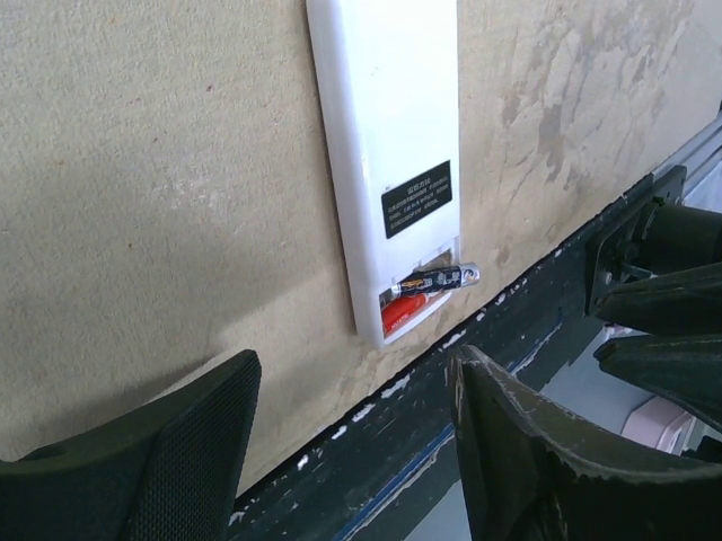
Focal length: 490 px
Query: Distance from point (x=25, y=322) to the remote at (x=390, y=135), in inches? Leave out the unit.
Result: 4.4
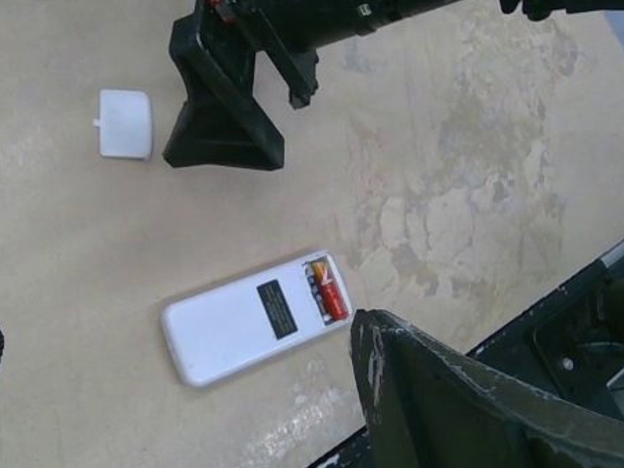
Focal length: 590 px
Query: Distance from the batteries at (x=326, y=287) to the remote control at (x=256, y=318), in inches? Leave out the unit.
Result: 2.4
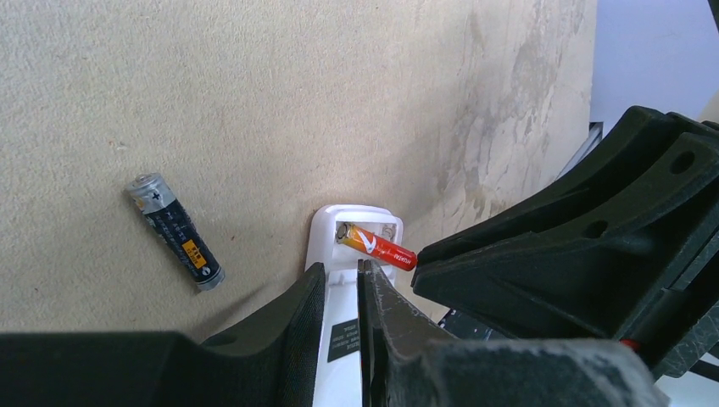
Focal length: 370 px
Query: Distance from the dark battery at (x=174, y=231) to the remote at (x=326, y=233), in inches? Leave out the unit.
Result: 2.4
